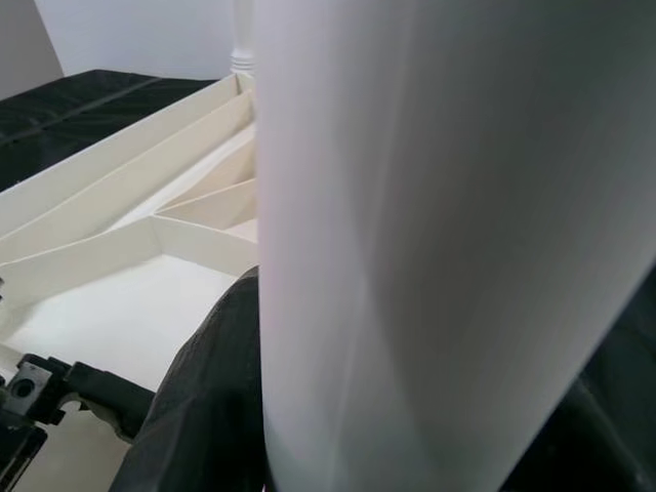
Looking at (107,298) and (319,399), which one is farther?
(107,298)

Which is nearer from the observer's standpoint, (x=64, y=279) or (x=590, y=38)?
(x=590, y=38)

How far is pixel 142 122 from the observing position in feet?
1.265

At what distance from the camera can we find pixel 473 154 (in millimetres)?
41

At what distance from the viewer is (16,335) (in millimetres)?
209

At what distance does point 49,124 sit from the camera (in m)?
0.463

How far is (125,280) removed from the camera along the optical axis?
242 mm

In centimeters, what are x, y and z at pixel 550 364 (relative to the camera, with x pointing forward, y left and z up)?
(5.5, -3.0, -1.6)

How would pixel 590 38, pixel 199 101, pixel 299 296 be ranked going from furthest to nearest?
pixel 199 101
pixel 299 296
pixel 590 38

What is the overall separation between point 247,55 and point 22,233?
307 mm

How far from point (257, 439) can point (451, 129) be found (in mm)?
51

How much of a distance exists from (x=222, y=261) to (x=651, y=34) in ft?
0.776

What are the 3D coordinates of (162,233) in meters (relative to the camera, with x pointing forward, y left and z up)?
(0.265, 0.104, 0.005)

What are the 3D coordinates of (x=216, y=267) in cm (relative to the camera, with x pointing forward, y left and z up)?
(25.3, 6.7, -1.6)

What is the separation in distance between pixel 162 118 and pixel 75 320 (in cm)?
24.5

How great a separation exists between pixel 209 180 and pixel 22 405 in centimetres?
20.3

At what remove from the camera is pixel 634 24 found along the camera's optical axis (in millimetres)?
35

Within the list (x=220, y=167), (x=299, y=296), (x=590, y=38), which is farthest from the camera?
(x=220, y=167)

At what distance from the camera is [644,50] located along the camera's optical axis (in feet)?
0.118

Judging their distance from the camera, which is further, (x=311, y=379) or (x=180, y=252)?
(x=180, y=252)

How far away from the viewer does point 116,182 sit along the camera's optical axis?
31.5 cm

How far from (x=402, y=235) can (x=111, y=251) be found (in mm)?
248

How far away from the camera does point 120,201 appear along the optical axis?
0.311m
